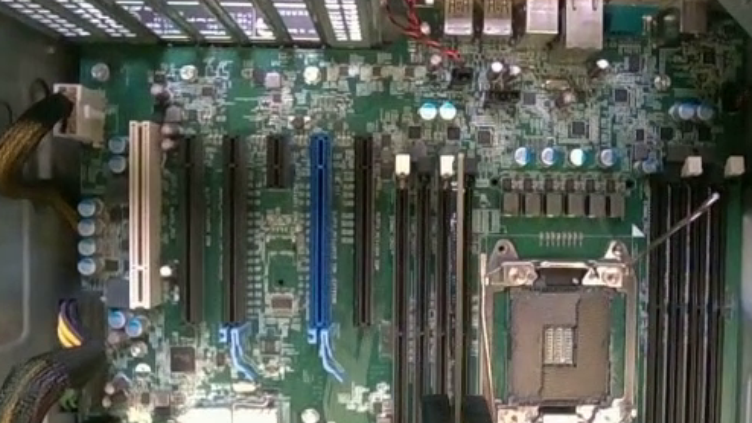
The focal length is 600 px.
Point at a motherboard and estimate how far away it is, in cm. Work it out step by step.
Position in the image: (334, 238)
Edges: (86, 290), (739, 241)
Span in the image = sqrt((739 - 86)**2 + (290 - 241)**2) = 655 px
True span ~ 31.8 cm
Depth = focal length * true span / span in the image = 600 * 31.8 / 655 = 29.1 cm
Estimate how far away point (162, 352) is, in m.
0.287
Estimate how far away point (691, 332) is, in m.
0.291
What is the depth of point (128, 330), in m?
0.278
